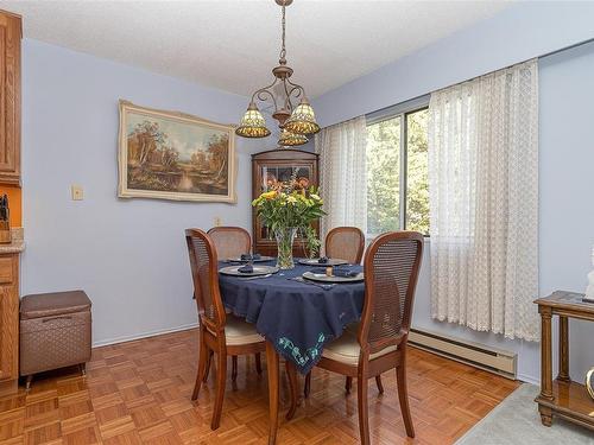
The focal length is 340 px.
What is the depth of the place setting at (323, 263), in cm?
231.6
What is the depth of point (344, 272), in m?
1.882
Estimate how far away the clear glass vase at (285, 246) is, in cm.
216.0
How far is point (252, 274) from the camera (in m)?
1.906
